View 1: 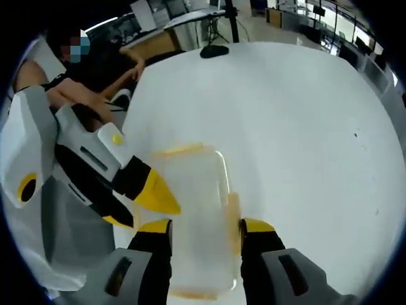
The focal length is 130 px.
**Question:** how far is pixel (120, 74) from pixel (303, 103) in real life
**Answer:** 35.7 inches.

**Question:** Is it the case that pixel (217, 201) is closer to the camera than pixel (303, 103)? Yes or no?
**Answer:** Yes.

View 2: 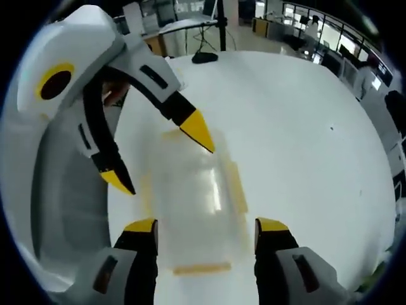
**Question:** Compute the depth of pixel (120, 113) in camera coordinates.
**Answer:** 12.9 inches.

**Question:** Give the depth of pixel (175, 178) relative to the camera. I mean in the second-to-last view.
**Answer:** 8.7 inches.

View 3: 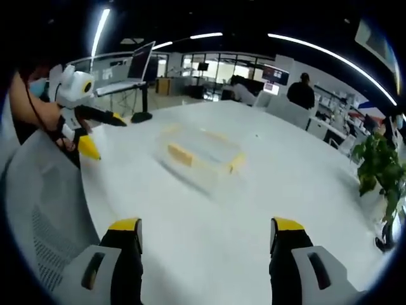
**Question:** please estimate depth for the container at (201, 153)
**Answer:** 14.4 inches.

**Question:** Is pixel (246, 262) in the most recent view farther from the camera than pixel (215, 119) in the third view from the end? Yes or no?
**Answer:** No.

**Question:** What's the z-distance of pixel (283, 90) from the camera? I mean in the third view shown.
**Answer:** 130.3 inches.

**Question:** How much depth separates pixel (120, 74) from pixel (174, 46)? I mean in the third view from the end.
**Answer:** 27.0 inches.

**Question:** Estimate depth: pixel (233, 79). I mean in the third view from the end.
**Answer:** 11.4 inches.

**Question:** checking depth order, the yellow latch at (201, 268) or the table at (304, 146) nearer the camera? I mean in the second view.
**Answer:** The yellow latch.

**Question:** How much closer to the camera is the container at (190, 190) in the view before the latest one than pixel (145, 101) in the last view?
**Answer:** 23.0 inches.

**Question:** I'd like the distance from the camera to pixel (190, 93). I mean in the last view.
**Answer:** 182.6 inches.

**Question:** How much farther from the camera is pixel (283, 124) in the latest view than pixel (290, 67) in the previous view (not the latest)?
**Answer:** 15.7 inches.

